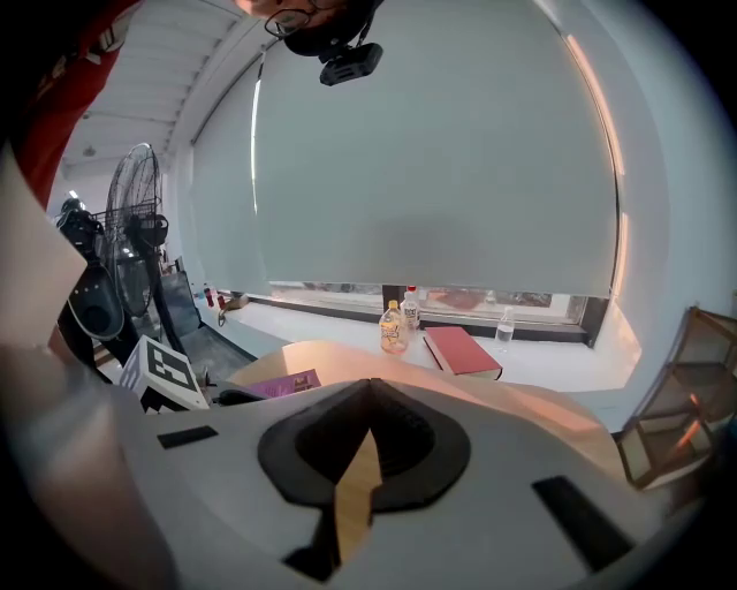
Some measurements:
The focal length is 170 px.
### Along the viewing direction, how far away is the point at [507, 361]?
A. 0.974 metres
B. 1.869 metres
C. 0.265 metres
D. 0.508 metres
D

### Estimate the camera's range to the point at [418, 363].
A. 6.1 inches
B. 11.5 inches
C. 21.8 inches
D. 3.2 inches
C

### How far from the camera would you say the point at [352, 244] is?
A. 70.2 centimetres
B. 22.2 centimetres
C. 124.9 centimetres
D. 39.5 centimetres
A

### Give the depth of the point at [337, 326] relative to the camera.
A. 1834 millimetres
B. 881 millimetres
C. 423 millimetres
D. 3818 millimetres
B

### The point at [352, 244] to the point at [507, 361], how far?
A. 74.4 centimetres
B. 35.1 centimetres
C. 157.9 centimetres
A

